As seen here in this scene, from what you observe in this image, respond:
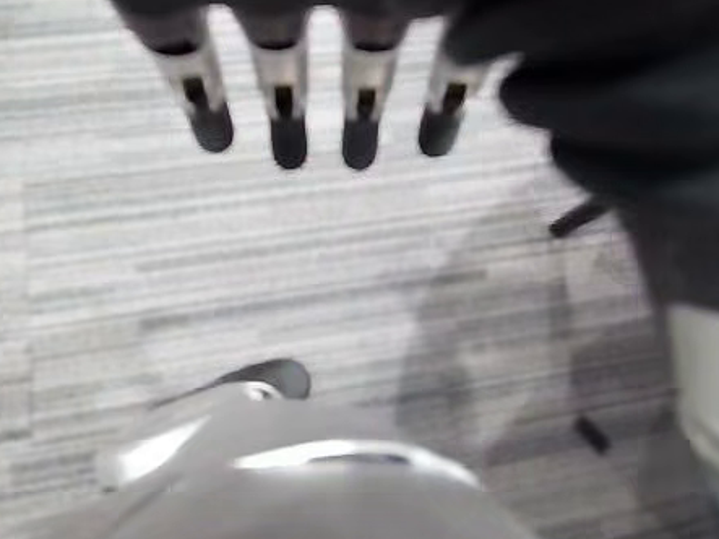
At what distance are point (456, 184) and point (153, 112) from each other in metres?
0.329

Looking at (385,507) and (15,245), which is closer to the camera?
(385,507)

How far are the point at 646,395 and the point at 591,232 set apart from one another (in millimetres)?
174

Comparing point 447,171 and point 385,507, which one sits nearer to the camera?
point 385,507

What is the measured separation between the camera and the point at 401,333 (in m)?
0.487

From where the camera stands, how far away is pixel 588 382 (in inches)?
19.66

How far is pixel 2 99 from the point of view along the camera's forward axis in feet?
1.585

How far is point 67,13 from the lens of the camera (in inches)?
20.29

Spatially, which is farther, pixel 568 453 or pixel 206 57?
pixel 568 453

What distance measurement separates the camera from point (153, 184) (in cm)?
48.6

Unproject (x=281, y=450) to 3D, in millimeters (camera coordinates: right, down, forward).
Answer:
(-37, 85, 231)

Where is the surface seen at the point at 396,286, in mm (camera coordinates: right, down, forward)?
(38, 17, 498)

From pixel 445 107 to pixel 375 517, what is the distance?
0.400ft

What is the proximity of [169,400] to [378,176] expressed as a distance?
30.4 cm

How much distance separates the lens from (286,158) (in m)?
0.148

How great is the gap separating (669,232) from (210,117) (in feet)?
0.353

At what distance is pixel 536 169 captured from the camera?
55.4cm

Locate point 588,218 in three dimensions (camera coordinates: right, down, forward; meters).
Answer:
(0.233, -0.053, 0.511)

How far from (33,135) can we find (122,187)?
0.339 feet

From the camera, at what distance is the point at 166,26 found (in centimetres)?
7.3

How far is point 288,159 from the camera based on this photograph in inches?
5.87
